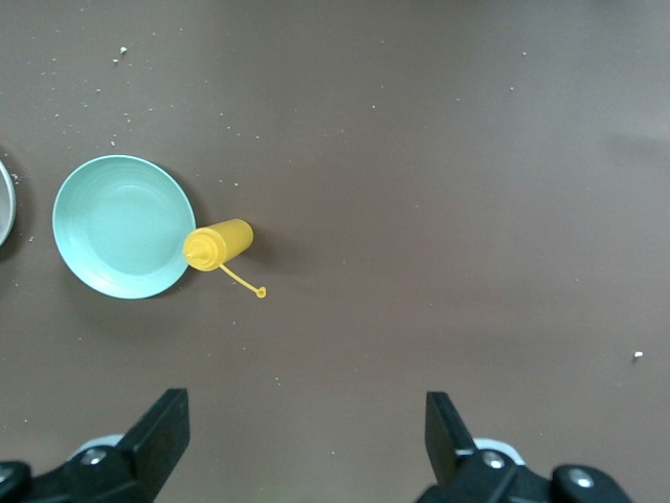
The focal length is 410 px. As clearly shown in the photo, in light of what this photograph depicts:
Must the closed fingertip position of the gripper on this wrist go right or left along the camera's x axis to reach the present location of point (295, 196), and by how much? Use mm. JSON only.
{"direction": "left", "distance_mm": 48}

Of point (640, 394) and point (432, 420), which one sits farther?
point (640, 394)

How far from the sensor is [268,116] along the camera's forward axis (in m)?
0.547

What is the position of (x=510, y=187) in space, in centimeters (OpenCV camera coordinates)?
(23.9, -9.2, 55.9)

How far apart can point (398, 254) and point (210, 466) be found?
45.2cm

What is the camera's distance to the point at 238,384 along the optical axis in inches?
24.33

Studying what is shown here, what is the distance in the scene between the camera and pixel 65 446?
642 millimetres

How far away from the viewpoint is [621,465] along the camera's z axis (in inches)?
24.90

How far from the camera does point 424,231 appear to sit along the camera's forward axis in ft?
1.874

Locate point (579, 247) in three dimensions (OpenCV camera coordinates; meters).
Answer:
(0.344, -0.008, 0.572)

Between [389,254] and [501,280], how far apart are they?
16.7cm

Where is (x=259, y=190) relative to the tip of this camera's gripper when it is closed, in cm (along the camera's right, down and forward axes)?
(-9.9, -14.8, 40.0)

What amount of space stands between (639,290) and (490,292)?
0.709 ft

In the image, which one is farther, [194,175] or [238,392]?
[238,392]

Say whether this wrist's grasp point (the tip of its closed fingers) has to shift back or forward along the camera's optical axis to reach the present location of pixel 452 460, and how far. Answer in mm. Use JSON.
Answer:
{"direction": "back", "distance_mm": 50}

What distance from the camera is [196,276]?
58.8cm

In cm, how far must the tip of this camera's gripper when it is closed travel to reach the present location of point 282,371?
47.1

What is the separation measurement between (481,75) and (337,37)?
0.196 meters

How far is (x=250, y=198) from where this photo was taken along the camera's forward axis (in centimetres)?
56.7

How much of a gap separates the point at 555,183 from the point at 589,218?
2.81 inches

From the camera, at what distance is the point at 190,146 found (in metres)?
0.555

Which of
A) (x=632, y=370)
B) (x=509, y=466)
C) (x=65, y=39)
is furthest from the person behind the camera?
(x=632, y=370)

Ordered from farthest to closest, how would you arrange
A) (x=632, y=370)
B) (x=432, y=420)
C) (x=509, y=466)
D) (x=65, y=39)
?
(x=632, y=370) → (x=65, y=39) → (x=432, y=420) → (x=509, y=466)

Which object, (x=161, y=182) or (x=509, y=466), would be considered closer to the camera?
(x=509, y=466)

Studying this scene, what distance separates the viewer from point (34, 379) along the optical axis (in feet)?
2.044

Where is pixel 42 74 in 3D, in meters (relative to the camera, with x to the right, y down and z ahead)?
(-0.398, -0.241, 0.542)

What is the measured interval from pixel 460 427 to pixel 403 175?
46.7 centimetres
